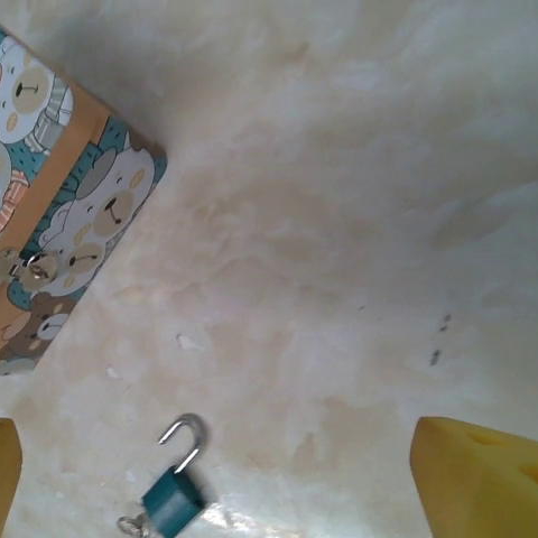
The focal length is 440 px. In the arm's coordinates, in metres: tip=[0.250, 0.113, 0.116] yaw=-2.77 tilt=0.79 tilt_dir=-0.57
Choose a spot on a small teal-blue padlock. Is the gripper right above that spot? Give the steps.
Small teal-blue padlock: at (174, 501)
Where the gripper would land: (344, 394)
Error right in the image ≈ -0.078 m
Error up in the image ≈ -0.051 m
Image right, in the arm's axes = (cos(yaw), sin(yaw)) = (cos(-2.77), sin(-2.77)) = (-0.932, -0.363)
Image up, in the arm's axes = (-sin(yaw), cos(yaw)) = (0.363, -0.932)
Move = error right * image right + error up * image up = -0.078 * (-0.932, -0.363) + (-0.051) * (0.363, -0.932) = (0.054, 0.076) m
New position = tip + move = (0.250, 0.113) + (0.054, 0.076) = (0.304, 0.189) m
Length of the move = sqrt(0.054^2 + 0.076^2) = 0.093 m
Lined up (within 0.02 m)? 0.093 >= 0.02, so no
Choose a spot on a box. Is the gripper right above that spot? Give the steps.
Box: at (9, 184)
Where the gripper would land: (344, 394)
Error right in the image ≈ -0.123 m
Error up in the image ≈ 0.091 m
Image right, in the arm's axes = (cos(yaw), sin(yaw)) = (cos(-2.77), sin(-2.77)) = (-0.932, -0.363)
Image up, in the arm's axes = (-sin(yaw), cos(yaw)) = (0.363, -0.932)
Move = error right * image right + error up * image up = -0.123 * (-0.932, -0.363) + 0.091 * (0.363, -0.932) = (0.148, -0.040) m
New position = tip + move = (0.250, 0.113) + (0.148, -0.040) = (0.398, 0.073) m
Length of the move = sqrt(0.148^2 + (-0.040)^2) = 0.153 m
Lined up (within 0.02 m)? 0.153 >= 0.02, so no
